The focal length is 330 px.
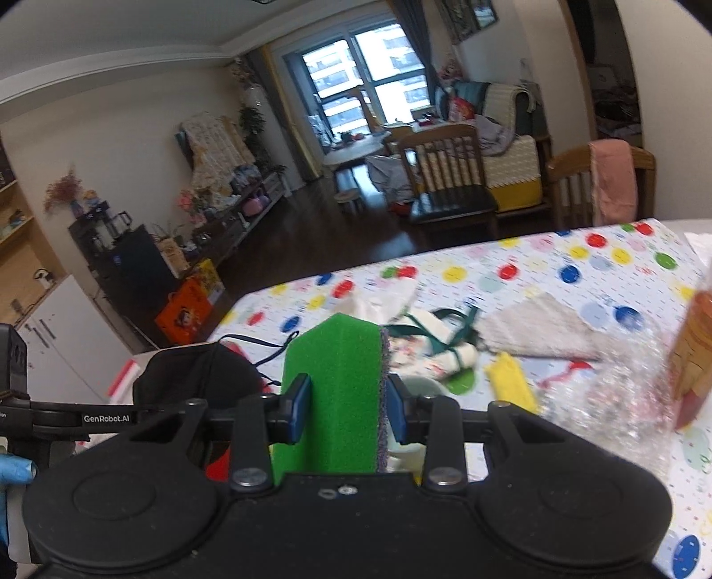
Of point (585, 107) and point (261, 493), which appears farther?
point (585, 107)

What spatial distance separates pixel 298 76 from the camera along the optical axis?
4050 millimetres

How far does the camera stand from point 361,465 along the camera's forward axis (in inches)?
4.89

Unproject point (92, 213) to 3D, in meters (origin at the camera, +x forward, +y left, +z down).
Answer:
(1.837, 1.889, -0.669)

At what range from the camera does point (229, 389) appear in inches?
11.49

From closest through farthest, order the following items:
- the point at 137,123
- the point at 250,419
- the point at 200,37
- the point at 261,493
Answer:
the point at 261,493, the point at 250,419, the point at 137,123, the point at 200,37

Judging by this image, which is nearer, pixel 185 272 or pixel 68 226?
pixel 68 226

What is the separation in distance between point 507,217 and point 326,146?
369.7 cm

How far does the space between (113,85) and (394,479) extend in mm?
3633

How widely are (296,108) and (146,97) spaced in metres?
2.345

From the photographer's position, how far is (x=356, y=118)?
14.389ft

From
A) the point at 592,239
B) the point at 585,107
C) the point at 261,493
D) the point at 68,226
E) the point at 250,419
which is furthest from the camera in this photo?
the point at 68,226

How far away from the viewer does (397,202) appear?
8.237 feet

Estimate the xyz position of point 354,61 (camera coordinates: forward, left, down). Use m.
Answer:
(3.806, -0.077, -3.452)

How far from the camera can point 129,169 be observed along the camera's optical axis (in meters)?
2.286

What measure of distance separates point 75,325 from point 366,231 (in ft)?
7.293

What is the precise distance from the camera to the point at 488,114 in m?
1.934

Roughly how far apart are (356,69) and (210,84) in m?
2.052

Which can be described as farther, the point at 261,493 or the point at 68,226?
the point at 68,226

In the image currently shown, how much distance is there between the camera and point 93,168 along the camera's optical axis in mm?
1905

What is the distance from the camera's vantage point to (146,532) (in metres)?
0.038

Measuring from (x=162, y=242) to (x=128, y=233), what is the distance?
362 mm

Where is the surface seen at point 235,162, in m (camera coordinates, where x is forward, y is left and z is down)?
(3.583, 1.374, -1.710)
